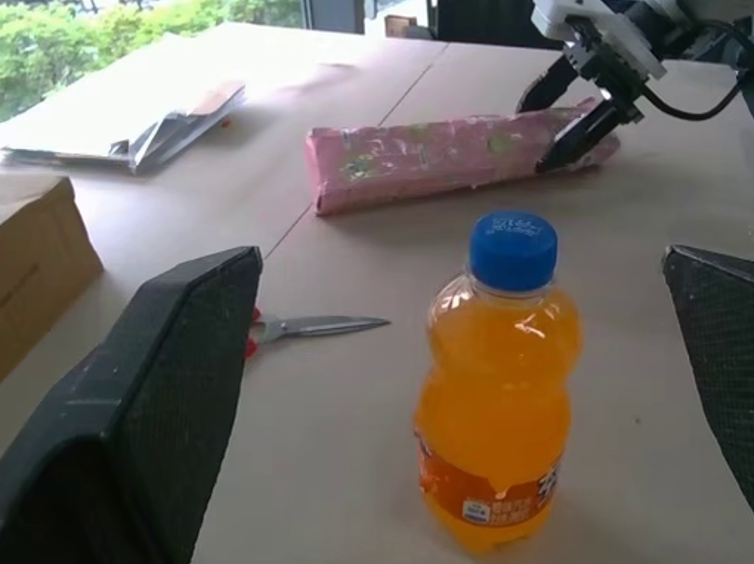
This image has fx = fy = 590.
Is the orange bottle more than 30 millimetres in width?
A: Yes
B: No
A
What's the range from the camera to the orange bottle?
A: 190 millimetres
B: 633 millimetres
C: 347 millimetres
A
